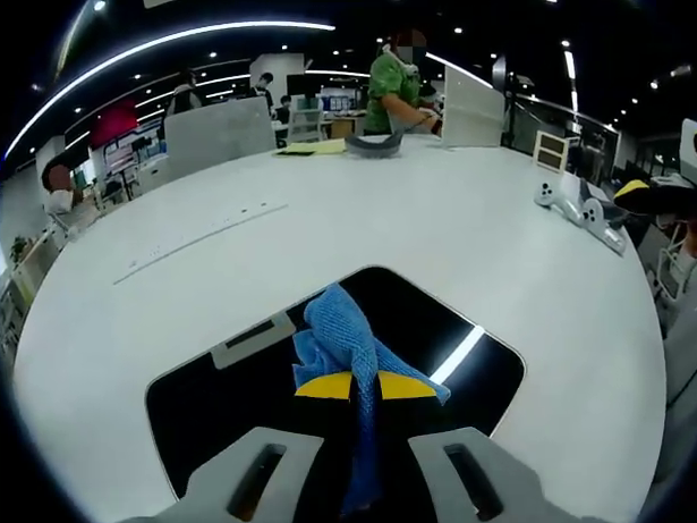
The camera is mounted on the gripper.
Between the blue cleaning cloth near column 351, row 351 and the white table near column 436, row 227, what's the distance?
Estimated: 22.1 cm.
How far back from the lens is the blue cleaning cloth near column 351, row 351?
11.1 cm, roughly.
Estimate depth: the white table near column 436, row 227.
The white table near column 436, row 227 sits about 28.3 cm away.
